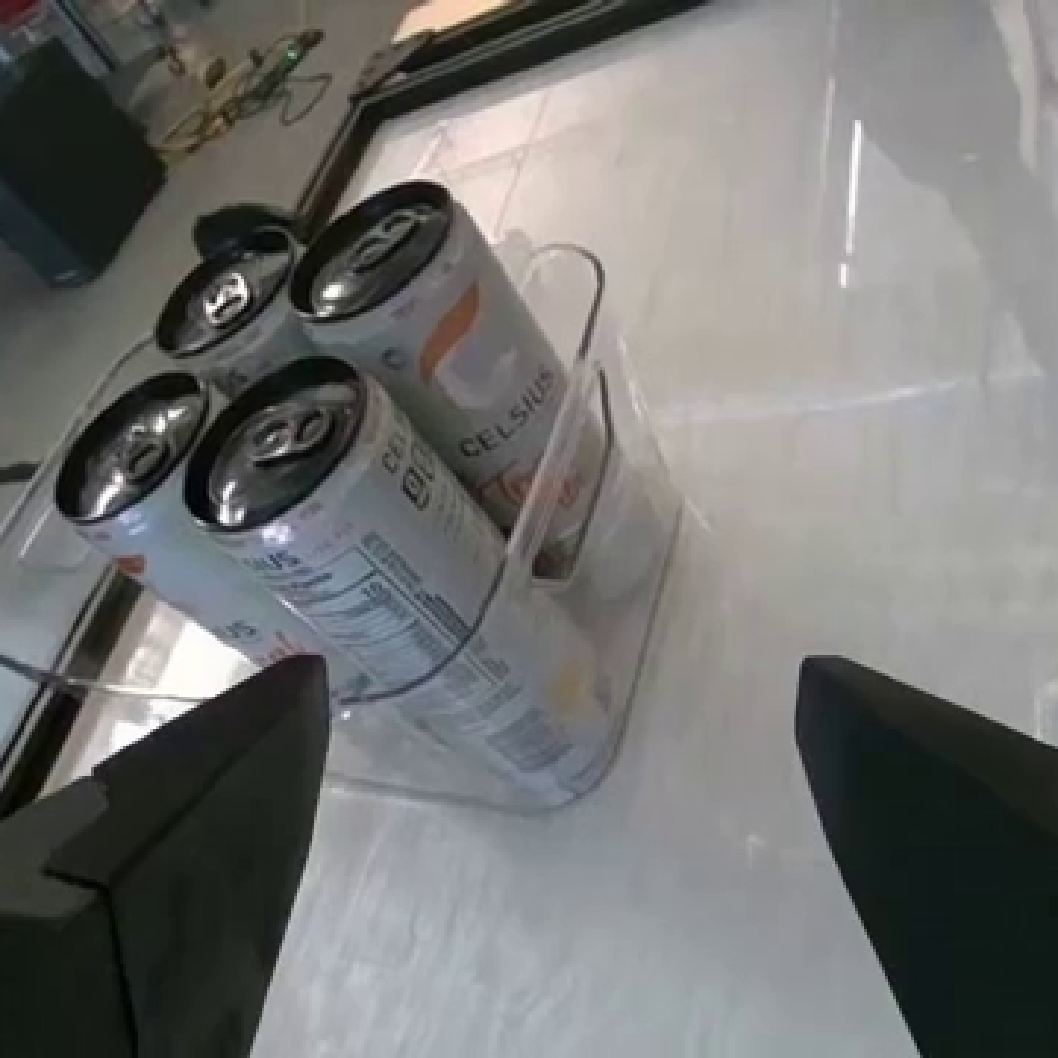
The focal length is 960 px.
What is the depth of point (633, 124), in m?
0.546
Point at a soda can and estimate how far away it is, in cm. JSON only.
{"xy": [404, 295], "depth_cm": 24.4}
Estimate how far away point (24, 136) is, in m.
3.285
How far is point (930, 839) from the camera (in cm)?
8.1
